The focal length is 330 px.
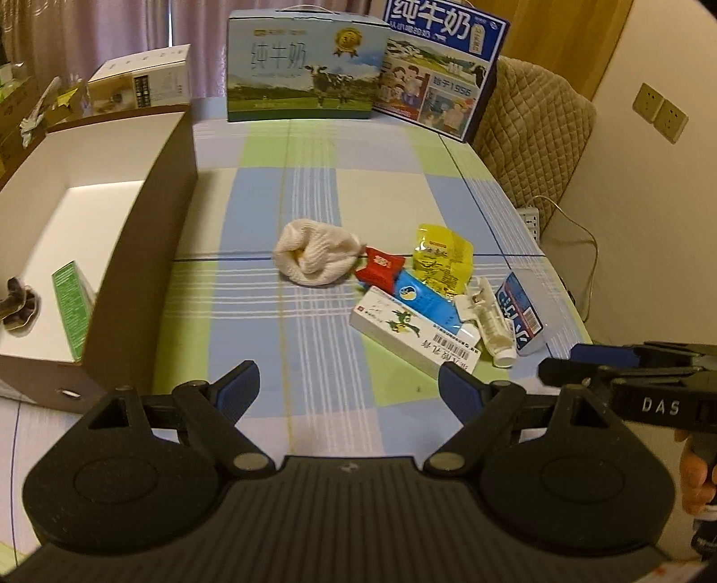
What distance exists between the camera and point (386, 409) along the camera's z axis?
0.277 m

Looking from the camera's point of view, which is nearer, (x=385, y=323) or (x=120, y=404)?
(x=120, y=404)

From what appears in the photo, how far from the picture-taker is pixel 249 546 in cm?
3.8

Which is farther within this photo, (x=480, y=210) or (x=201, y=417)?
(x=480, y=210)

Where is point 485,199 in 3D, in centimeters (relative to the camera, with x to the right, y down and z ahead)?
(22.2, -13.9, 50.5)

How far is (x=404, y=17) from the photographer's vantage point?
46.3cm

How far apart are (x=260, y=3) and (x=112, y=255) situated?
4.721 ft

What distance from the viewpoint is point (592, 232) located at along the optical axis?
0.783 meters

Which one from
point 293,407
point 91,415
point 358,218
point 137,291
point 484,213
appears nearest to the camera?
point 91,415

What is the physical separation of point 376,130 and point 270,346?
461 millimetres

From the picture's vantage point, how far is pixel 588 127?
2.295 feet

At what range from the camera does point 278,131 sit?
0.526 metres

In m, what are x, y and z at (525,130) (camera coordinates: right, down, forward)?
(0.439, -0.384, 0.690)

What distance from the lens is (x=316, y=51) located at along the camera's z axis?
1.509 ft

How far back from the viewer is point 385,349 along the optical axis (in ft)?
1.036

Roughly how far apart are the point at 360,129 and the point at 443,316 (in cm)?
41.1

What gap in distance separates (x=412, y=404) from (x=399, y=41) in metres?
0.607

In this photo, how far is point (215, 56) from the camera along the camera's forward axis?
113.3cm

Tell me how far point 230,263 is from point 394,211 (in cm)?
22.6

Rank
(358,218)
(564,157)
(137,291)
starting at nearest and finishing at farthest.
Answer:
(137,291) → (358,218) → (564,157)

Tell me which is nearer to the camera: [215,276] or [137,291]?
[137,291]

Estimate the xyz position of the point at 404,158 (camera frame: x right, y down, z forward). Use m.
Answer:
(0.091, -0.211, 0.534)

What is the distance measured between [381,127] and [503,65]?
32.8 centimetres
